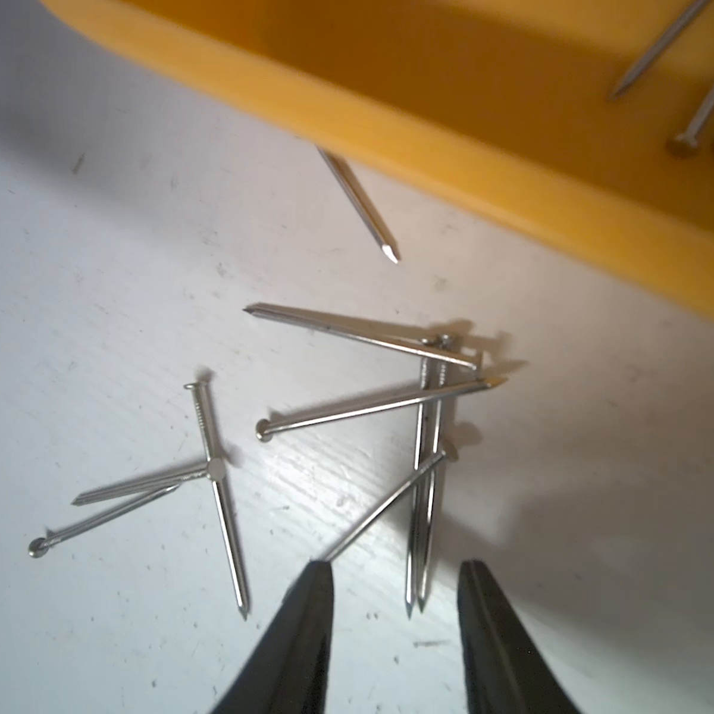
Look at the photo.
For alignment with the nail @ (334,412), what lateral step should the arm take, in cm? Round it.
left by 2
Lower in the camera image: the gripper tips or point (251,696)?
point (251,696)
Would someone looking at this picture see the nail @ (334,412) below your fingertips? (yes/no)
no
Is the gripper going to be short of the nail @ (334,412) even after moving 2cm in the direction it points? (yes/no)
yes
